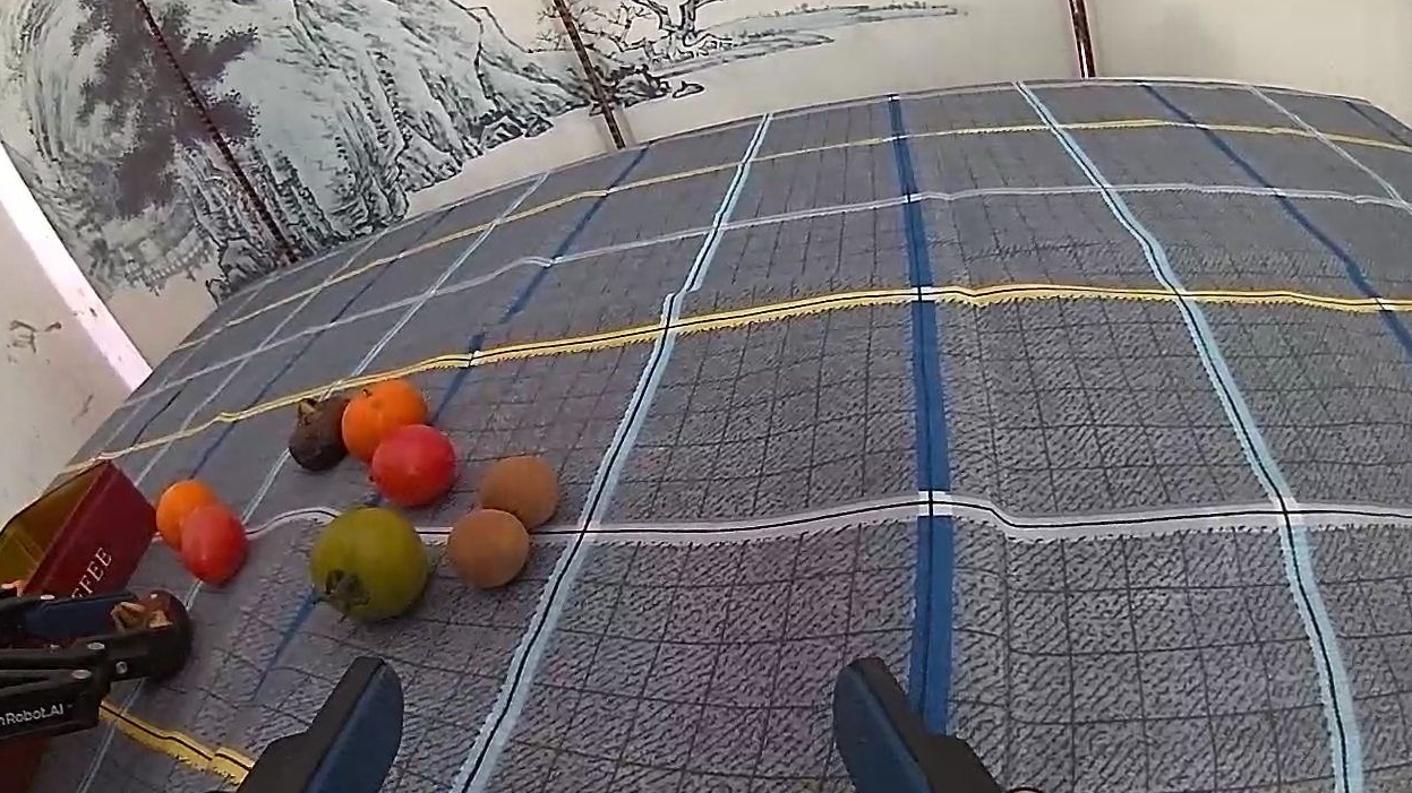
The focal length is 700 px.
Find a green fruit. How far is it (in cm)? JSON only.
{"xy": [371, 565], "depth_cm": 19.9}
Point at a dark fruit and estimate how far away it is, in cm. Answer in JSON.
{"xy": [491, 544], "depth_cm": 20.1}
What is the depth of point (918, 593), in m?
0.152
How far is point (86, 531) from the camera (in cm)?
30.2
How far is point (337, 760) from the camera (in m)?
0.081
